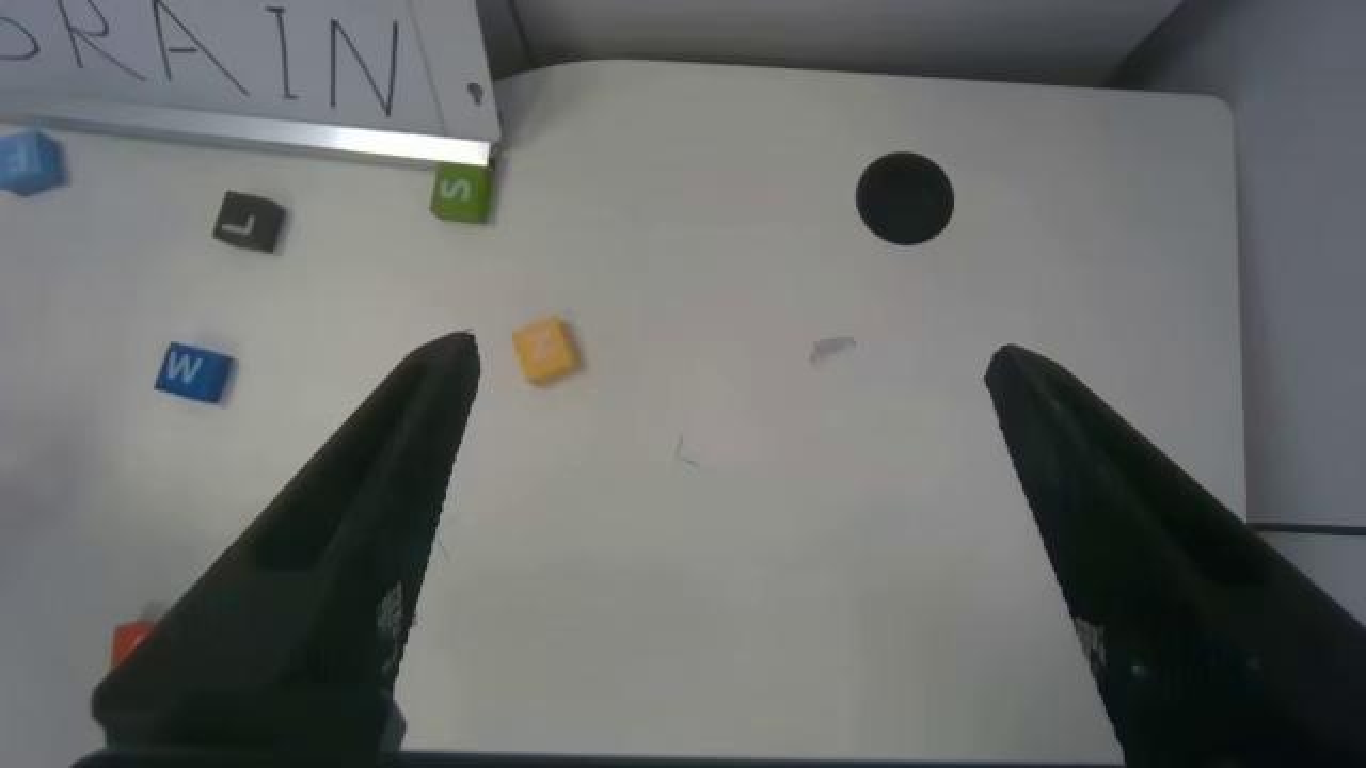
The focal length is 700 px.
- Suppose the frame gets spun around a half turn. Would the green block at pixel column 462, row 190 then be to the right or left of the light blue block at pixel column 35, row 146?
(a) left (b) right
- (a) left
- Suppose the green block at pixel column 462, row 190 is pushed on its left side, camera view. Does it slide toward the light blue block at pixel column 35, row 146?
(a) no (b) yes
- (a) no
